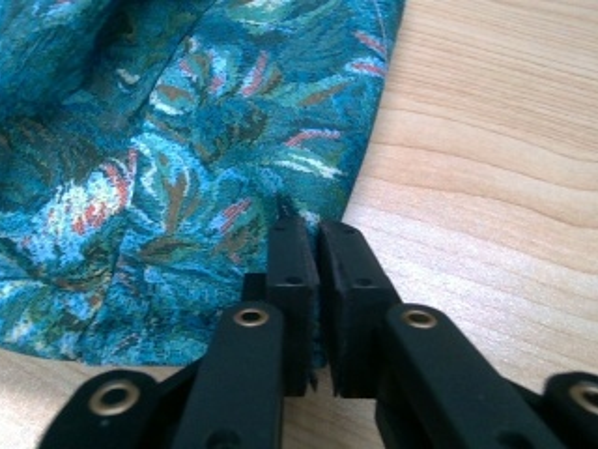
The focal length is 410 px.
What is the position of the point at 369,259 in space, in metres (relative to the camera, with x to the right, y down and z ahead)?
(0.014, 0.007, 0.081)

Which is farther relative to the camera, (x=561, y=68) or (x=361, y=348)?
(x=561, y=68)

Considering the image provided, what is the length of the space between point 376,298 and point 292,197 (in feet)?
0.126

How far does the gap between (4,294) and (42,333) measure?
12 mm

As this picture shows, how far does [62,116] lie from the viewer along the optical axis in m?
0.109

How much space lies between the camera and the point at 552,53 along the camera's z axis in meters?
0.169

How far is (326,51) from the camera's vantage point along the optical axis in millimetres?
138

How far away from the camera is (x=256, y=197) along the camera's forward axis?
102mm

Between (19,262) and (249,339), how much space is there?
0.065 m

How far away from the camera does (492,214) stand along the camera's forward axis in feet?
0.433

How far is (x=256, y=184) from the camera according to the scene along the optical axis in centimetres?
10.3

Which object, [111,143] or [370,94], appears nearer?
[111,143]

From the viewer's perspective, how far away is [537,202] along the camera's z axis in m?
0.136

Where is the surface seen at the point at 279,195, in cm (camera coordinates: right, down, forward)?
(-0.5, -0.7, 10.1)

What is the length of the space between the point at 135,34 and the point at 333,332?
112 millimetres

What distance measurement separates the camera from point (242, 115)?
0.118 meters

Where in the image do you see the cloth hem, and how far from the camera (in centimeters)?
[294,206], 10.1 centimeters

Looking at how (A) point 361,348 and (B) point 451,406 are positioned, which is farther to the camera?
(A) point 361,348
